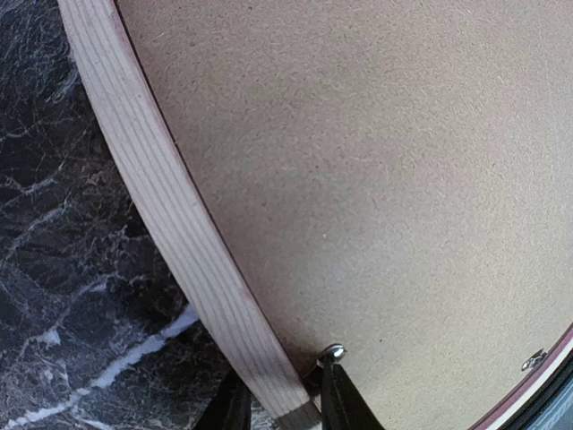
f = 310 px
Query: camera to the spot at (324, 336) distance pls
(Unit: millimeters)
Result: 94
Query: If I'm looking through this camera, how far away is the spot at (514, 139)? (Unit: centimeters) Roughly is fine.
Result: 10
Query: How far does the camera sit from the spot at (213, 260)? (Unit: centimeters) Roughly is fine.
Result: 8
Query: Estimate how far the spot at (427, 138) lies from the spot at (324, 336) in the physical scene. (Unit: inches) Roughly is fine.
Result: 3
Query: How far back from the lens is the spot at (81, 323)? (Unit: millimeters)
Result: 86
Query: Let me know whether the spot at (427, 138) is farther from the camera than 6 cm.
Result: Yes.
